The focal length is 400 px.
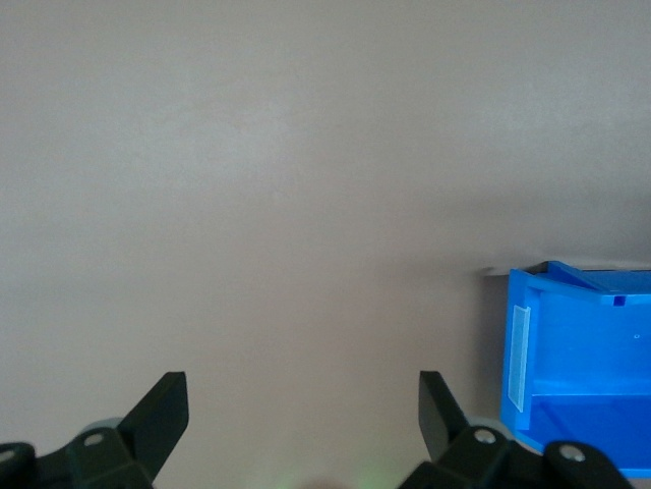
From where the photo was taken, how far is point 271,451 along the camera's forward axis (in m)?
0.677

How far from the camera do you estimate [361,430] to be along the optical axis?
2.155 feet

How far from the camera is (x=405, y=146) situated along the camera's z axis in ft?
1.846

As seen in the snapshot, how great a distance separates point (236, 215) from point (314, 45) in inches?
10.50

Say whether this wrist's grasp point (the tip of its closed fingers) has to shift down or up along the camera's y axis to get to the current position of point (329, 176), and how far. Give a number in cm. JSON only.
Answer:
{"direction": "up", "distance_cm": 16.8}

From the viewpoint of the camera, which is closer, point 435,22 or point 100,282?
point 435,22

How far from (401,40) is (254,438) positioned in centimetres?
66.6

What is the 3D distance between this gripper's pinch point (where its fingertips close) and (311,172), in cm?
45.0

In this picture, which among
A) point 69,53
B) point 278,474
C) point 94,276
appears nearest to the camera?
point 69,53

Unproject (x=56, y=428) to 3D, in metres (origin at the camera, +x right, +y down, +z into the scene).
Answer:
(-0.485, 0.320, 0.697)

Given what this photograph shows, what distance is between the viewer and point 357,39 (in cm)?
53.8

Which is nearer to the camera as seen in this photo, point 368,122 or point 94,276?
point 368,122

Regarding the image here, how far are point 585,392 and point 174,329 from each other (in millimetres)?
664

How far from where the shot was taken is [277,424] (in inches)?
26.19

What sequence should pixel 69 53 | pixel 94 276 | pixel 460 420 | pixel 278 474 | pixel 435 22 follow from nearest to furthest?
pixel 460 420 < pixel 435 22 < pixel 69 53 < pixel 94 276 < pixel 278 474

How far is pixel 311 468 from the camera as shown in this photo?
26.70 inches

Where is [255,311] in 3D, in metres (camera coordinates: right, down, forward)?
(-0.115, 0.099, 0.627)

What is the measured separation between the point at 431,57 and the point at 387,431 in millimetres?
580

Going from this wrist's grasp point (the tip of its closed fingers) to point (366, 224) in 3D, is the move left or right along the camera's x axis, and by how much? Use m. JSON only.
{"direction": "right", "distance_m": 0.067}

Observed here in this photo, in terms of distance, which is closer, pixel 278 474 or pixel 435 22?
pixel 435 22

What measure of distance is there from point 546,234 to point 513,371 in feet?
0.674

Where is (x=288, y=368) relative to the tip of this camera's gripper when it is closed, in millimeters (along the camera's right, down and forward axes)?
(-55, 132, 479)

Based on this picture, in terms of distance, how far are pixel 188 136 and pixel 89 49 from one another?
0.185m

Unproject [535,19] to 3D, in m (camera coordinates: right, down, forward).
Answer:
(0.275, -0.303, 0.518)

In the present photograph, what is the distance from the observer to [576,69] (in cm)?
52.7

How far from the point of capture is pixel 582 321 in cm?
59.2

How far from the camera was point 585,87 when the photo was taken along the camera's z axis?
0.531 metres
